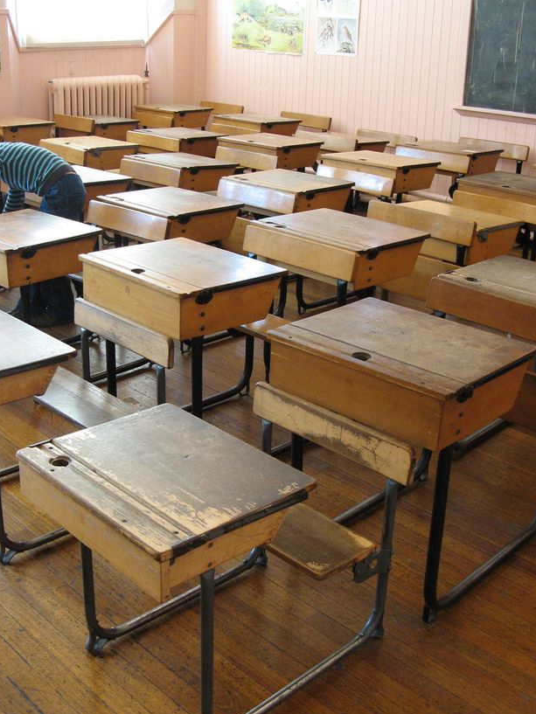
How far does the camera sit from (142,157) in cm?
528

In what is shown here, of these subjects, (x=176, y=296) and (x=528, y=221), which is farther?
(x=528, y=221)

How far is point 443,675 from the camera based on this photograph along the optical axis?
233 cm

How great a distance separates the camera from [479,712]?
86.5 inches

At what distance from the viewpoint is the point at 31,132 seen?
7073 millimetres

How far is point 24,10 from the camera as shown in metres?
7.74

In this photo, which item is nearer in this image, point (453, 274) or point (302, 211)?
point (453, 274)

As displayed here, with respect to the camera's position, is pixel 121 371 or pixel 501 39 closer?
pixel 121 371

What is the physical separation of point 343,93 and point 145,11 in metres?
2.32

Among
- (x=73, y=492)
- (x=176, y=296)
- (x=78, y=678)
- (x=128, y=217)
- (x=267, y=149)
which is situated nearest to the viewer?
(x=73, y=492)

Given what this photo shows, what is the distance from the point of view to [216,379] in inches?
164

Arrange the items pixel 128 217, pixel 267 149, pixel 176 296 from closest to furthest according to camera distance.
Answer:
pixel 176 296
pixel 128 217
pixel 267 149

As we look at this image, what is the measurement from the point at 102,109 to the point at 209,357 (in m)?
4.98

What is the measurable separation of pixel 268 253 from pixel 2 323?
1264 mm

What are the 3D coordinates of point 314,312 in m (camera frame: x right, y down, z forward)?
(0.27, -0.26, 5.16)

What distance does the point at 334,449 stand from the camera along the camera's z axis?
7.73ft

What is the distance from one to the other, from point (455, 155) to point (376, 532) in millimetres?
4003

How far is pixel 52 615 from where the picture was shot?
2489mm

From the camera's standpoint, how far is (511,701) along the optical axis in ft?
7.35

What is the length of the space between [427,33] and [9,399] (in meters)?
5.84

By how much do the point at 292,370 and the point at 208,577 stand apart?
31.0 inches

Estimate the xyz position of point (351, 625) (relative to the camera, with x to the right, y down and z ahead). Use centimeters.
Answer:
(24, 77, 249)

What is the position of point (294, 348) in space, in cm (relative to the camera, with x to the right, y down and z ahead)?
(7, -2, 246)
